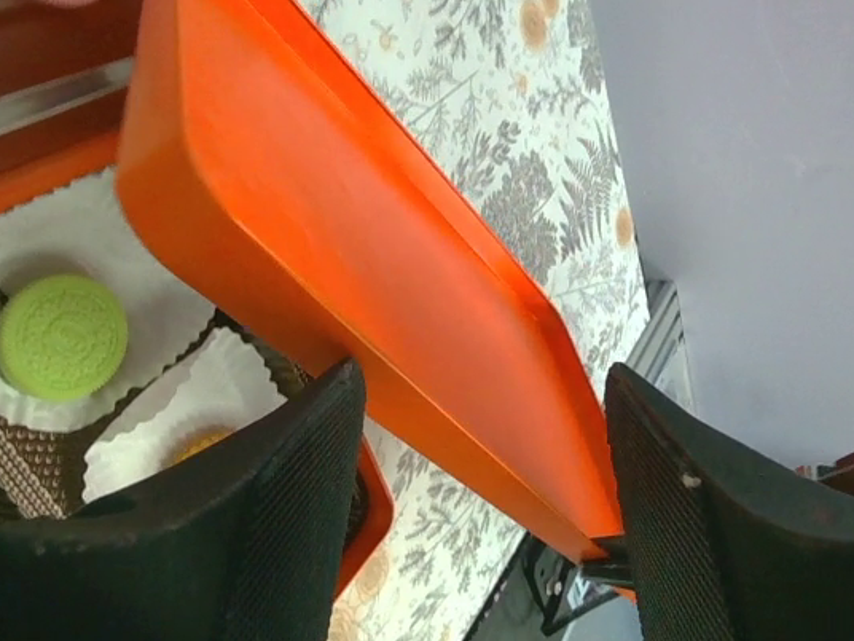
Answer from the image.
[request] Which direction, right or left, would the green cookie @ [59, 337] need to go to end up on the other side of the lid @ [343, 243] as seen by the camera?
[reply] right
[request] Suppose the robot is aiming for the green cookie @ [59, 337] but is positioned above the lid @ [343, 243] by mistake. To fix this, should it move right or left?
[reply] left
